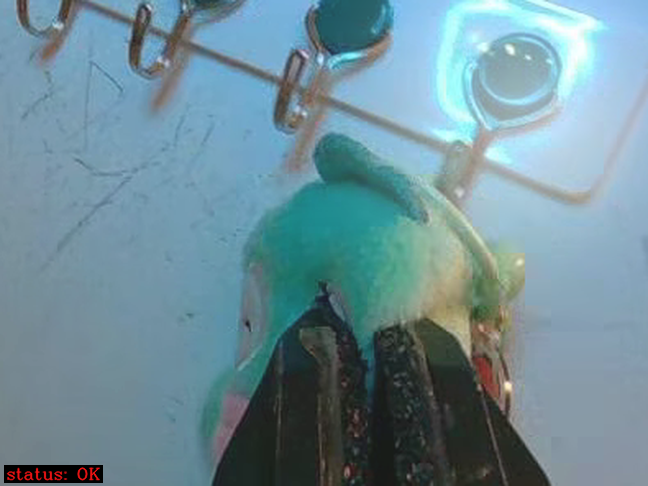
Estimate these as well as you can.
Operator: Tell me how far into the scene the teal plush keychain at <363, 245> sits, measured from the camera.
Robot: 104 mm
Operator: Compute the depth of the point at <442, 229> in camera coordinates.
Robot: 112 mm
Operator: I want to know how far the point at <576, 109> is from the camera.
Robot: 155 mm
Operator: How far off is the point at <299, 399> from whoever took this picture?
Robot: 79 mm
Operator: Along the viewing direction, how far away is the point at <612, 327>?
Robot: 143 mm
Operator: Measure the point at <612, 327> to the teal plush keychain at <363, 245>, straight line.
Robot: 70 mm
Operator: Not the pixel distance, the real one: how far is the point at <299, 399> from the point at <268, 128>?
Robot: 108 mm
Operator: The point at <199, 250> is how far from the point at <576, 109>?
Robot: 97 mm
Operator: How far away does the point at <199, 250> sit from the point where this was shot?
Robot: 172 mm
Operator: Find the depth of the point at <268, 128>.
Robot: 174 mm
